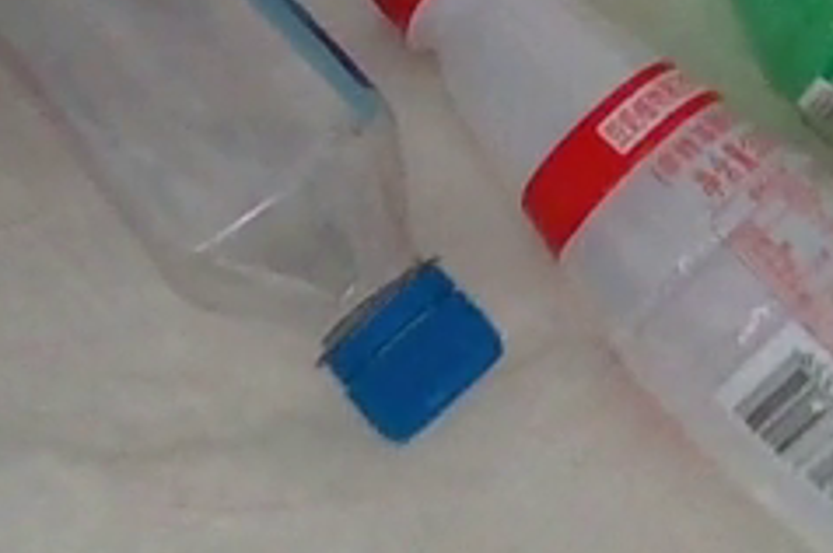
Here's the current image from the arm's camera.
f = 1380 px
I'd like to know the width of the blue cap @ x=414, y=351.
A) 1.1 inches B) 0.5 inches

A

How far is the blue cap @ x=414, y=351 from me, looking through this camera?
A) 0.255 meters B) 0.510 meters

A

